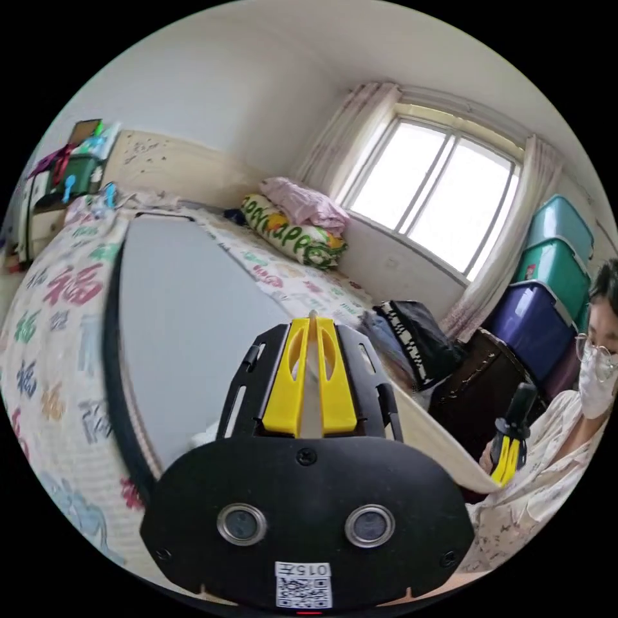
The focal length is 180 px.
By my estimate, the point at (401,210) is 1684 millimeters from the camera.
By my estimate, the point at (291,161) is 1989 millimeters from the camera.
By my estimate, the point at (243,308) is 560 millimeters from the camera.
By my estimate, the point at (372,331) is 844 millimeters from the camera.
By my estimate, the point at (364,167) is 1749 millimeters from the camera.
By my estimate, the point at (407,383) is 680 millimeters from the camera.
The distance between the lens and the point at (400,318) is 789 millimeters.
In the real scene, the point at (291,161) and the point at (372,331) are separated by 2574 millimeters, point to point.
